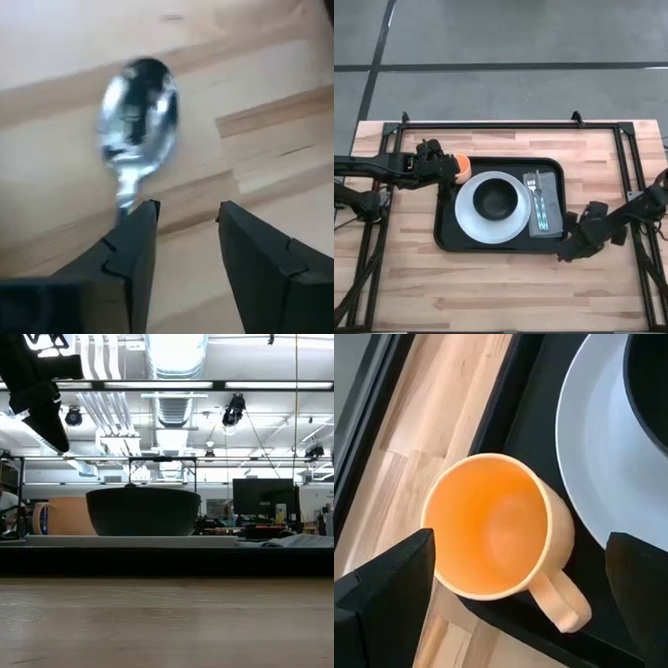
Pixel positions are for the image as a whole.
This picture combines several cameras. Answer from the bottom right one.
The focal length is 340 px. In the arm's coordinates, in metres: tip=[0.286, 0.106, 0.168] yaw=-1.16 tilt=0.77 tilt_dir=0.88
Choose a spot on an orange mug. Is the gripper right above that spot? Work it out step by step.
Orange mug: at (492, 529)
Where the gripper would land: (590, 572)
Offset right in the picture ≈ -0.072 m
Offset up in the picture ≈ 0.036 m
Picture right, in the arm's axes = (cos(yaw), sin(yaw)) = (cos(-1.16), sin(-1.16)) = (0.399, -0.917)
Picture up, in the arm's axes = (-sin(yaw), cos(yaw)) = (0.917, 0.399)
Move = offset right × picture right + offset up × picture up = -0.072 × (0.399, -0.917) + 0.036 × (0.917, 0.399) = (0.004, 0.080) m
New position = tip + move = (0.286, 0.106) + (0.004, 0.080) = (0.290, 0.186) m
Distance to move = √(0.004² + 0.080²) = 0.080 m
Lined up (within 0.02 m)? 0.080 ≥ 0.02, so no
